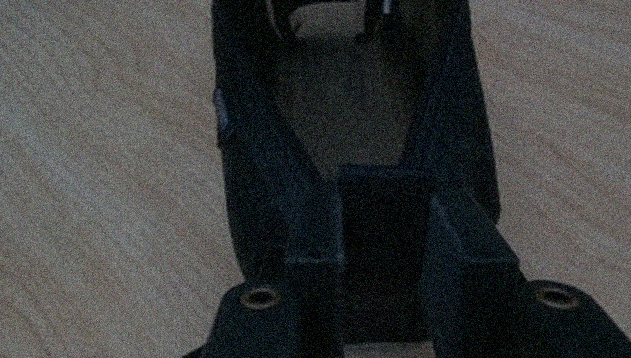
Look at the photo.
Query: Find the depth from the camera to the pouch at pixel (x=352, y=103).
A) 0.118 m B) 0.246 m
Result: B
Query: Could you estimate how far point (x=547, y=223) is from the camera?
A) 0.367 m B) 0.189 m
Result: B
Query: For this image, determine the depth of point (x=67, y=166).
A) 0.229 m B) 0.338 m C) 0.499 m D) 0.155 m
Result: A
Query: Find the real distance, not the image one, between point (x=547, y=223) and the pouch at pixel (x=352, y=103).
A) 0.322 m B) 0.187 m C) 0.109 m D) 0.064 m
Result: C
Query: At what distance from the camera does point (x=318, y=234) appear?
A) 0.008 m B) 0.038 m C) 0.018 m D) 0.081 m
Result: D
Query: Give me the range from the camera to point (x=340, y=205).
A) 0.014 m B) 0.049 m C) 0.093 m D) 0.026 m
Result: C
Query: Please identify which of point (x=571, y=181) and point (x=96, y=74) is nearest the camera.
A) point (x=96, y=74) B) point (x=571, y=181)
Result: B
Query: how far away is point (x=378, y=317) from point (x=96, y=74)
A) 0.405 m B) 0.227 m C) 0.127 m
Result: B
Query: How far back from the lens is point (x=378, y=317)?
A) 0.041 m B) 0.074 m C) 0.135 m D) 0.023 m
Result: C
